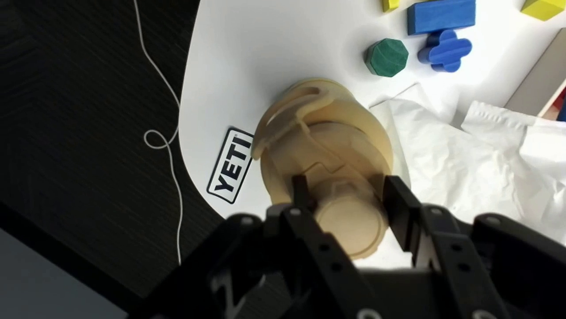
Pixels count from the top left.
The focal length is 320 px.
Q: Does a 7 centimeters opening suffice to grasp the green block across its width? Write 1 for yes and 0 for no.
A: 1
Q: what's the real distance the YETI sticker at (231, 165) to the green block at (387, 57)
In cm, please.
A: From the YETI sticker to the green block it is 23.6 centimeters.
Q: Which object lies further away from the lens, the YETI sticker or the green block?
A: Between the green block and the YETI sticker, the one that lies farther from the camera is the YETI sticker.
